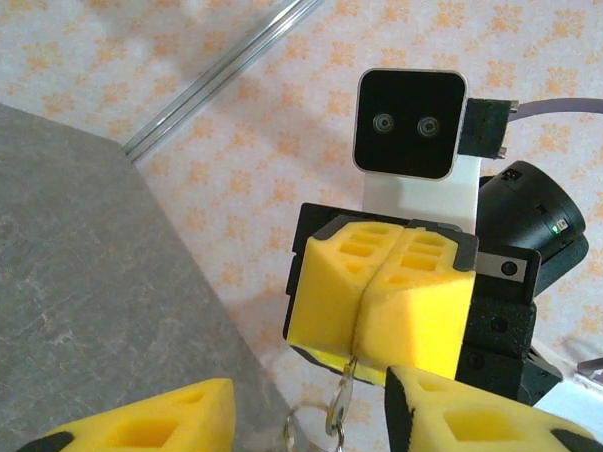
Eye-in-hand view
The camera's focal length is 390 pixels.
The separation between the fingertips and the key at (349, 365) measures 1cm.
